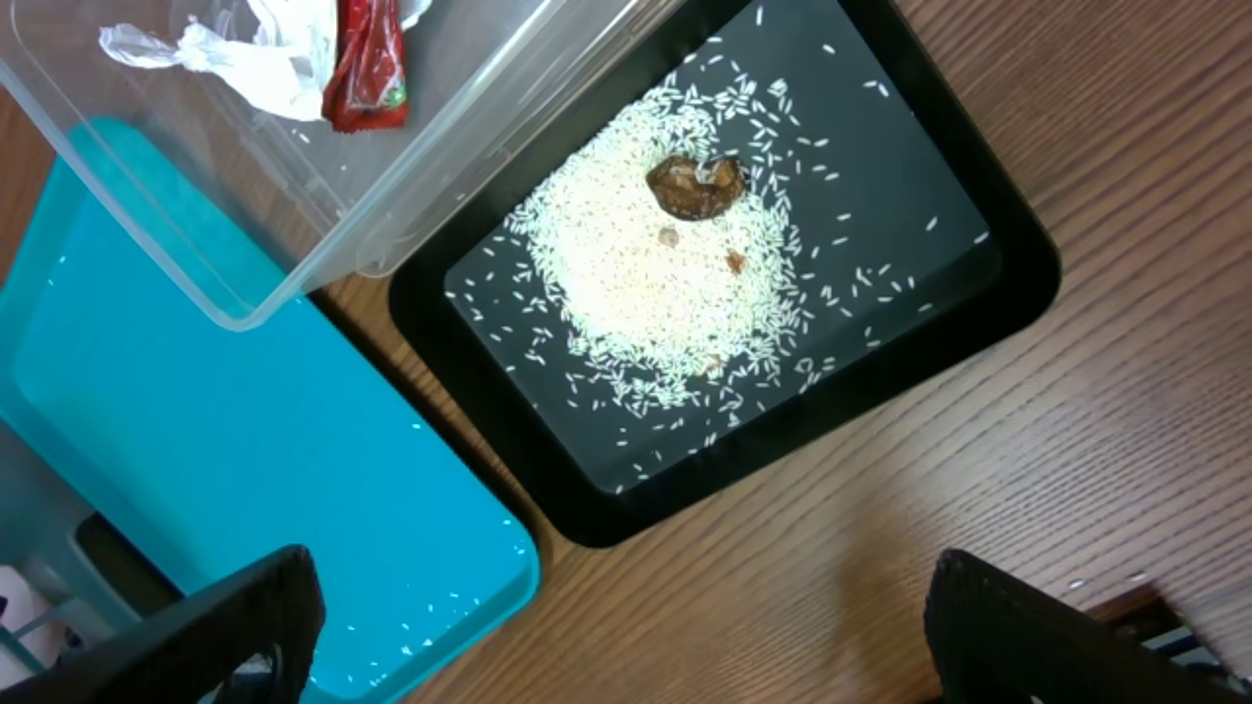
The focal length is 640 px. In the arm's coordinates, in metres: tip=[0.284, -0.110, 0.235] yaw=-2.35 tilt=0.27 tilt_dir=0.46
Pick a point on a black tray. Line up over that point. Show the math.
Black tray: pixel (967, 282)
Spot straight below the gripper: (747, 264)
Offset right in the image ≈ 0.099 m
Offset up in the image ≈ -0.002 m
Image right, in the arm's axes = (cos(yaw), sin(yaw)) = (cos(-2.35), sin(-2.35)) = (-0.703, -0.711)
Image up, in the arm's axes = (-sin(yaw), cos(yaw)) = (0.711, -0.703)
Move = offset right · image right + offset up · image up = 0.099 · (-0.703, -0.711) + (-0.002) · (0.711, -0.703) = (-0.071, -0.069) m
New position = tip + move = (0.284, -0.110) + (-0.071, -0.069) = (0.213, -0.179) m
Length of the move = √((-0.071)² + (-0.069)²) = 0.099 m
Lined up before the move (within 0.02 m)? 0.099 ≥ 0.02, so no
